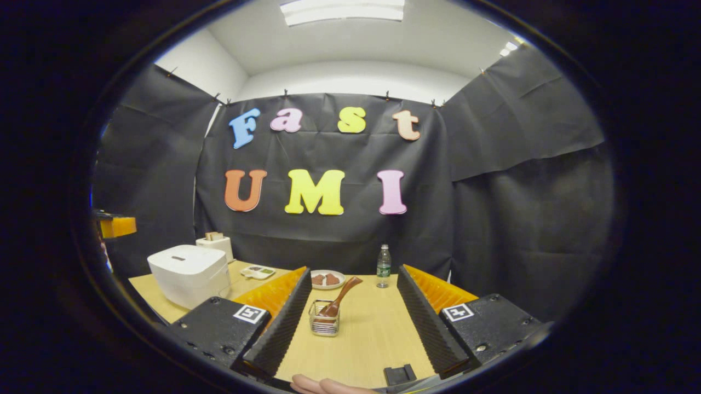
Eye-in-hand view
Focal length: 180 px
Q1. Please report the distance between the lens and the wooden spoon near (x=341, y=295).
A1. 15.6 in

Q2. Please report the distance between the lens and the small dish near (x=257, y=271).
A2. 29.1 in

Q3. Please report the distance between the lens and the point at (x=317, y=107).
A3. 41.7 in

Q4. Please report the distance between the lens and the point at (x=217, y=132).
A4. 37.9 in

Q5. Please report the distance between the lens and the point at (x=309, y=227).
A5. 39.0 in

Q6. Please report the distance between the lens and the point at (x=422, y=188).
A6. 41.1 in

